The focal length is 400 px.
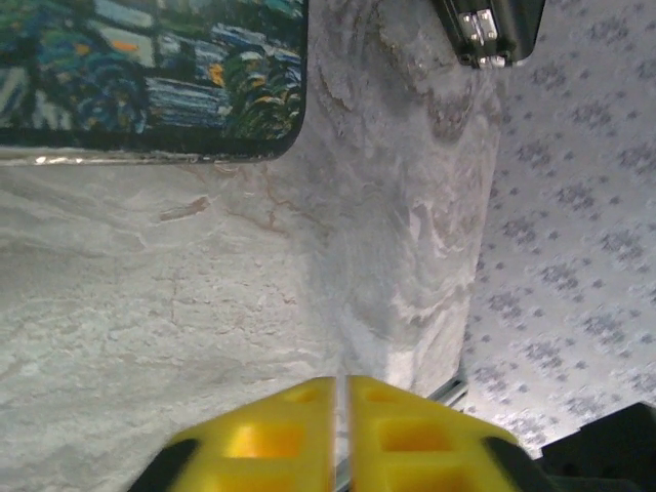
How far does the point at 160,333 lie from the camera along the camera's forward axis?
17.2 centimetres

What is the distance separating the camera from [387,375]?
374 mm

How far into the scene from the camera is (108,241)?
0.147 m

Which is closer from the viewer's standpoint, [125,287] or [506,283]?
[125,287]

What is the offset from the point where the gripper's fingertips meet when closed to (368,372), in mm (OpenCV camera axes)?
(29, 71, 247)

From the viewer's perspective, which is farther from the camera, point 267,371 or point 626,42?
point 626,42

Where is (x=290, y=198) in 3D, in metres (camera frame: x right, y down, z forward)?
(-0.024, -0.027, 0.223)

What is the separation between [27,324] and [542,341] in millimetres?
616

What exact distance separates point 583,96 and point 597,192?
0.138 metres

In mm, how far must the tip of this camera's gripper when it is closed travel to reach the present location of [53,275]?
108

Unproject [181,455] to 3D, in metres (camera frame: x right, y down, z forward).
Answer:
(-0.022, 0.031, 0.059)

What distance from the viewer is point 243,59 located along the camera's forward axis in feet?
0.258

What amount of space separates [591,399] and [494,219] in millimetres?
282

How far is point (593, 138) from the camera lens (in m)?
0.555

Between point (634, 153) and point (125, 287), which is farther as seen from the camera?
point (634, 153)

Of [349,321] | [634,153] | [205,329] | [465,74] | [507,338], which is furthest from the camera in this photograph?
[507,338]

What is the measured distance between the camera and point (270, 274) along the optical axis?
221 mm

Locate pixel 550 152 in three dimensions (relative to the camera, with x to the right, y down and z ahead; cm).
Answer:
(31.9, -13.8, 58.5)

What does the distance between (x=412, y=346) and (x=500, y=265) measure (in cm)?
27.9

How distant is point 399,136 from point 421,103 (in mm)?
46

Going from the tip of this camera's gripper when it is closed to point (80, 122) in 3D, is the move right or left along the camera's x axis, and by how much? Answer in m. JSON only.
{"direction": "left", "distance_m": 0.038}

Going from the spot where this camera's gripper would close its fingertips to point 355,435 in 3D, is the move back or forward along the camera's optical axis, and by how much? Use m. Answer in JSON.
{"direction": "back", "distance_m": 0.029}

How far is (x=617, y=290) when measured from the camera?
1.749 feet

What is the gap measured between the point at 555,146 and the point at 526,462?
0.629 metres

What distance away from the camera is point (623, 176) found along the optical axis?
53.5 cm

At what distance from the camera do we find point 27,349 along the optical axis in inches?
5.20

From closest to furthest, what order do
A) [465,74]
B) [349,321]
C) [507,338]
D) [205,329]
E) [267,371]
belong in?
[205,329]
[267,371]
[349,321]
[465,74]
[507,338]
